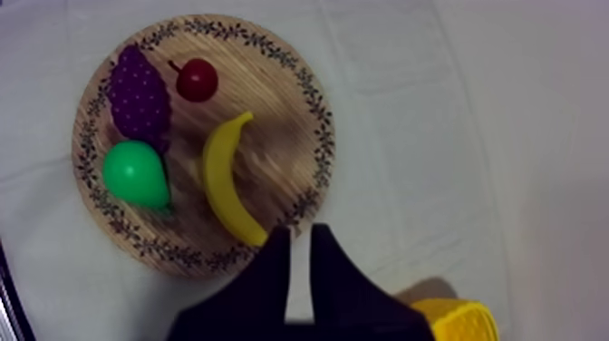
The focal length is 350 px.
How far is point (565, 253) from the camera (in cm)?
41.9
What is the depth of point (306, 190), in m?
0.404
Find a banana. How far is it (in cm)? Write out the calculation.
Position in the image: (239, 223)
Edges: (223, 123), (237, 238)
Size in pixels = sqrt((237 - 223)^2 + (238 - 123)^2) = 116 px
Physical size ≈ 12.1 cm
Distance from the camera = focal length * physical size / size in pixels = 350 * 12.1 / 116 = 36.5 cm
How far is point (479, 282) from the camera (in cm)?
49.3
